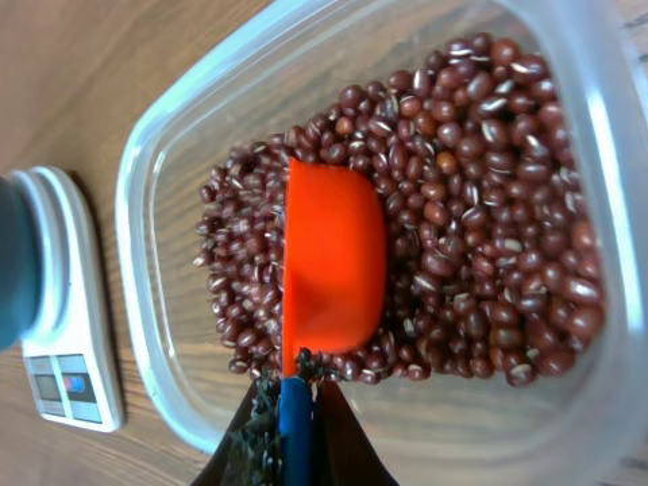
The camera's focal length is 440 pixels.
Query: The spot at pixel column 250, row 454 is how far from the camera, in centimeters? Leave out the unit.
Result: 6.1
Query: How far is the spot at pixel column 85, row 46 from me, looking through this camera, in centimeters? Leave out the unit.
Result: 34.3
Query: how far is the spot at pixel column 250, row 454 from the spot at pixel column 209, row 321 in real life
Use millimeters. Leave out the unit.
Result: 202
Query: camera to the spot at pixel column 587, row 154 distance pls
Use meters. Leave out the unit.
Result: 0.102
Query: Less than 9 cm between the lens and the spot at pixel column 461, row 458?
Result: No
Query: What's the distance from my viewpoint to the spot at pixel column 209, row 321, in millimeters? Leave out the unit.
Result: 254
